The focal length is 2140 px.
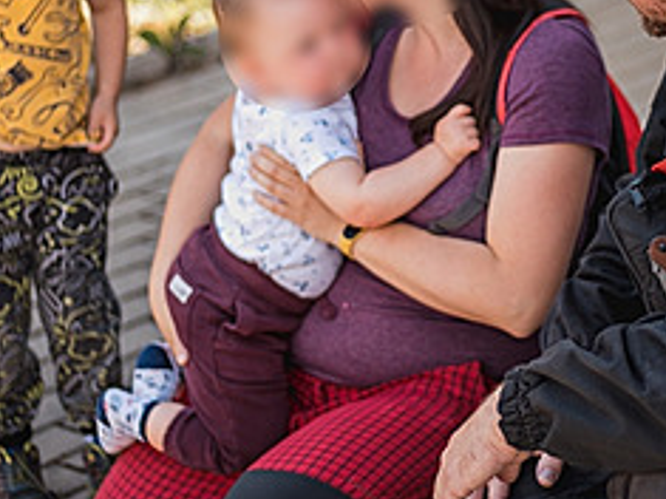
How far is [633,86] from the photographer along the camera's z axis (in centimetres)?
653

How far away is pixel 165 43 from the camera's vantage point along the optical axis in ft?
23.1

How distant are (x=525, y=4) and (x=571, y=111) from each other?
0.73 feet

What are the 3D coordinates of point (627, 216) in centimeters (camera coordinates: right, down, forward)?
(43, -5, 312)

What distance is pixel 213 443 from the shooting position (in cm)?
380

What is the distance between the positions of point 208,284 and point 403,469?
51 cm

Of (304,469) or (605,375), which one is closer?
(605,375)

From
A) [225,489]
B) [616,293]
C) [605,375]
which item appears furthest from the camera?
[225,489]

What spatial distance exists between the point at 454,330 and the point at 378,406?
0.18m

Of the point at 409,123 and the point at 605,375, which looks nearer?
the point at 605,375

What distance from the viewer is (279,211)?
142 inches

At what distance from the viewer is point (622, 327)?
109 inches

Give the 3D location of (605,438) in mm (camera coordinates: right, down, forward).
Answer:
(349, 242, 2738)

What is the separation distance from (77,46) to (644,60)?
9.70ft

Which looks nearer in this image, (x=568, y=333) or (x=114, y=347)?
(x=568, y=333)

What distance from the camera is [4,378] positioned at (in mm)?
4226

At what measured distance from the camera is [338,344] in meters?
3.75

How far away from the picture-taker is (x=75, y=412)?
4.35 metres

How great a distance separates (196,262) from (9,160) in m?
0.53

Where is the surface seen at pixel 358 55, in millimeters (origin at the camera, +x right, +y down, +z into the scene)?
(42, -323, 3550)

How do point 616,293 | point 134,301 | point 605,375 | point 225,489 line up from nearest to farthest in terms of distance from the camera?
point 605,375 < point 616,293 < point 225,489 < point 134,301

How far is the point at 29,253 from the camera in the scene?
4261 mm

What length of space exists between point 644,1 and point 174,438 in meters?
1.33
